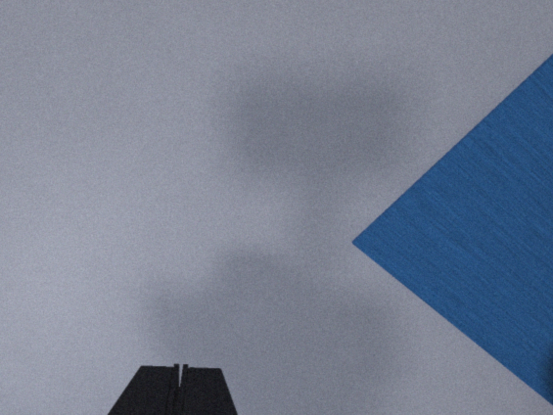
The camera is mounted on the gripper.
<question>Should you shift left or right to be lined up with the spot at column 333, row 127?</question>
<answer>Right.</answer>
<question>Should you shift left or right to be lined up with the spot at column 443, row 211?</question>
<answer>Right.</answer>
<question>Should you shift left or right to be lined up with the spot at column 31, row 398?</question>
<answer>Left.</answer>
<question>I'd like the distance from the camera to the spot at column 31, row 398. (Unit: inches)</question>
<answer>11.3 in.</answer>
